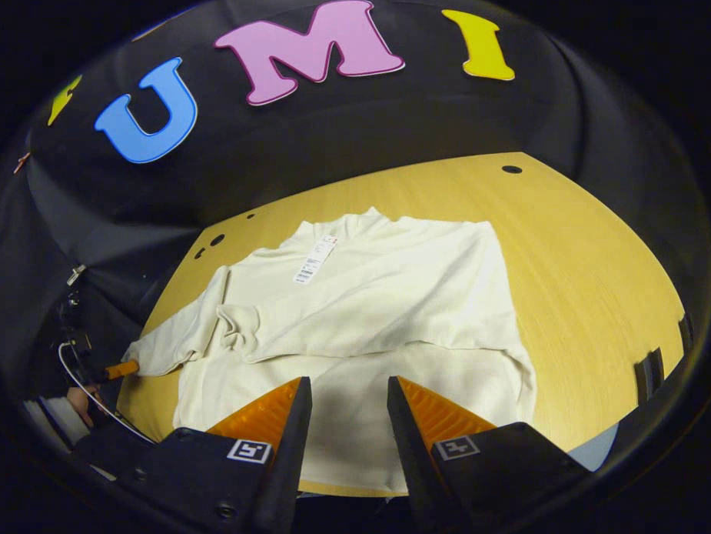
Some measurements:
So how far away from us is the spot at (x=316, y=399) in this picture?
Approx. 22.1 cm.
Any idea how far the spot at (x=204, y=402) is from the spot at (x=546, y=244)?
Approx. 59.9 cm.
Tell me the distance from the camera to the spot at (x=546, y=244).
Approx. 31.2 cm.
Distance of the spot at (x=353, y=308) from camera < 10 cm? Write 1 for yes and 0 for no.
0
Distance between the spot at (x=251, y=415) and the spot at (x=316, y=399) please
Approx. 15.3 cm.
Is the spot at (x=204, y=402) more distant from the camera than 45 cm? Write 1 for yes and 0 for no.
0
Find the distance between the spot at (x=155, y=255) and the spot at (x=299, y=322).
Approx. 75.7 cm.
